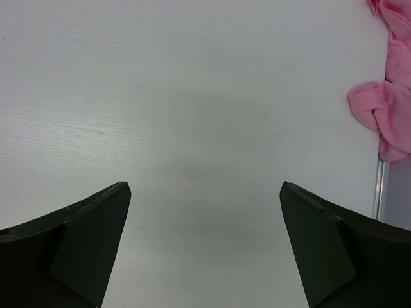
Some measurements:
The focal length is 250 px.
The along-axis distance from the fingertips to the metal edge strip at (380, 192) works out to 0.112 m.
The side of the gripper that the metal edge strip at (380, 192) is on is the right.
